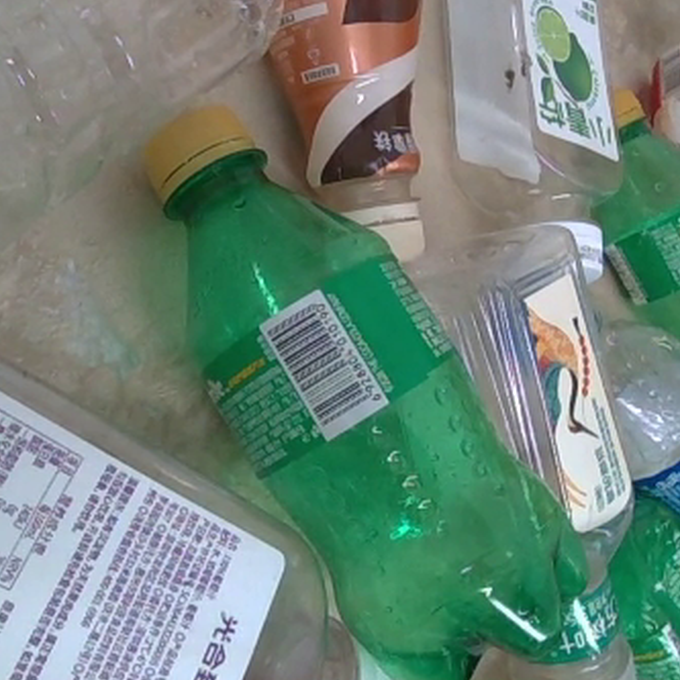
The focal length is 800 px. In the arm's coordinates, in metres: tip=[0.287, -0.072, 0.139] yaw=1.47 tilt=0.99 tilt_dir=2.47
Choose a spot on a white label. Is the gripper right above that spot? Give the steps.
White label: at (111, 601)
Spot straight below the gripper: (65, 560)
Error right in the picture: about 0.011 m
Error up in the picture: about -0.008 m
Picture right, in the arm's axes = (cos(yaw), sin(yaw)) = (cos(1.47), sin(1.47)) = (0.101, 0.995)
Picture up, in the arm's axes = (-sin(yaw), cos(yaw)) = (-0.995, 0.101)
Move = error right * picture right + error up * picture up = 0.011 * (0.101, 0.995) + (-0.008) * (-0.995, 0.101) = (0.009, 0.010) m
New position = tip + move = (0.287, -0.072) + (0.009, 0.010) = (0.296, -0.062) m
Distance to move = sqrt(0.009^2 + 0.010^2) = 0.013 m
Lined up (within 0.02 m)? 0.013 < 0.02, so yes
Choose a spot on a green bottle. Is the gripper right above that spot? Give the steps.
Green bottle: at (337, 382)
Spot straight below the gripper: (65, 560)
Error right in the picture: about 0.051 m
Error up in the picture: about 0.038 m
Picture right, in the arm's axes = (cos(yaw), sin(yaw)) = (cos(1.47), sin(1.47)) = (0.101, 0.995)
Picture up, in the arm's axes = (-sin(yaw), cos(yaw)) = (-0.995, 0.101)
Move = error right * picture right + error up * picture up = 0.051 * (0.101, 0.995) + 0.038 * (-0.995, 0.101) = (-0.033, 0.055) m
New position = tip + move = (0.287, -0.072) + (-0.033, 0.055) = (0.254, -0.017) m
Distance to move = sqrt((-0.033)^2 + 0.055^2) = 0.064 m
Lined up (within 0.02 m)? 0.064 >= 0.02, so no
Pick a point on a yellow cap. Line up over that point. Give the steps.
Yellow cap: at (207, 133)
Spot straight below the gripper: (65, 560)
Error right in the picture: about 0.029 m
Error up in the picture: about 0.107 m
Picture right, in the arm's axes = (cos(yaw), sin(yaw)) = (cos(1.47), sin(1.47)) = (0.101, 0.995)
Picture up, in the arm's axes = (-sin(yaw), cos(yaw)) = (-0.995, 0.101)
Move = error right * picture right + error up * picture up = 0.029 * (0.101, 0.995) + 0.107 * (-0.995, 0.101) = (-0.104, 0.040) m
New position = tip + move = (0.287, -0.072) + (-0.104, 0.040) = (0.183, -0.032) m
Distance to move = sqrt((-0.104)^2 + 0.040^2) = 0.111 m
Lined up before the move (within 0.02 m)? 0.111 >= 0.02, so no
